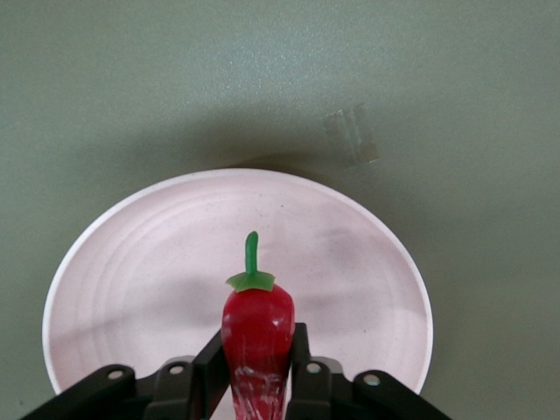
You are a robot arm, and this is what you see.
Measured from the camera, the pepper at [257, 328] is 5.2 inches away.
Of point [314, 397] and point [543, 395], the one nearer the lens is point [314, 397].
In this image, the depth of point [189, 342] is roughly 7.6 inches.
